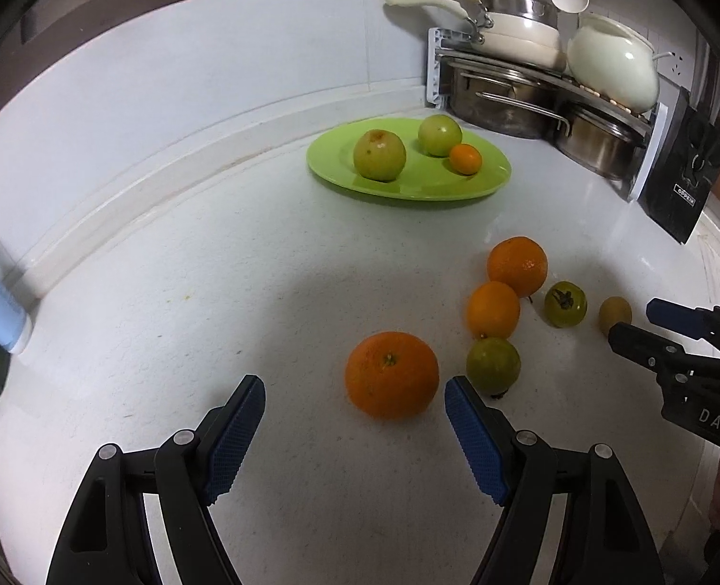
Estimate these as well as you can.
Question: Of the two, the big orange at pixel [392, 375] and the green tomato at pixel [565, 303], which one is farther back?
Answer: green tomato

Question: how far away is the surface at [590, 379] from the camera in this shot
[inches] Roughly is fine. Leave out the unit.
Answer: 5

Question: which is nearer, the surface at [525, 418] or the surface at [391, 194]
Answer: surface at [525, 418]

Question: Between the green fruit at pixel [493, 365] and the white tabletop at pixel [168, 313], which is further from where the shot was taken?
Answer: white tabletop

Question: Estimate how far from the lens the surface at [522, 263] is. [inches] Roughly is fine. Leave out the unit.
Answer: 6

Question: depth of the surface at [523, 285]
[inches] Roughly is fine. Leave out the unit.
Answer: 6

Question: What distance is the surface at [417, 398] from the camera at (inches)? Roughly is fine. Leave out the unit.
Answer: 4

